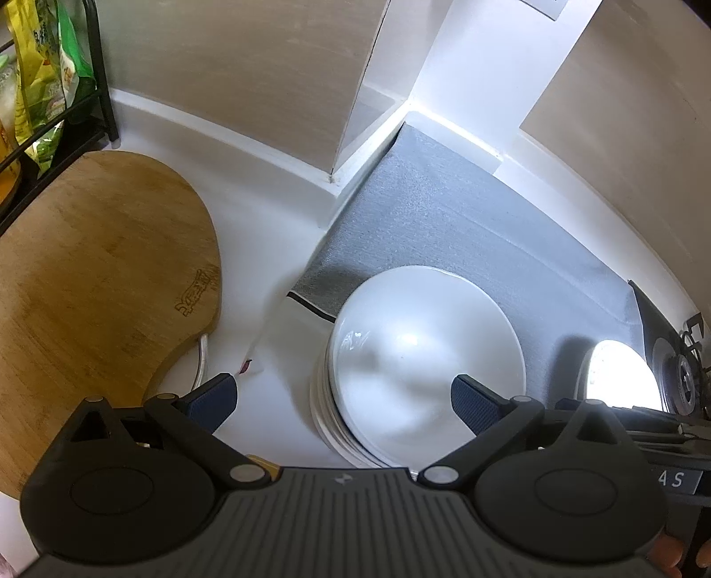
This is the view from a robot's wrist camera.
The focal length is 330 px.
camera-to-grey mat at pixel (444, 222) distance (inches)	13
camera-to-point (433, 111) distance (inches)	15
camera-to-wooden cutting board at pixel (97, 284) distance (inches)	8
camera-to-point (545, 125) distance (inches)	17
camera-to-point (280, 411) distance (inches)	9
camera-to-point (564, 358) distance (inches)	12
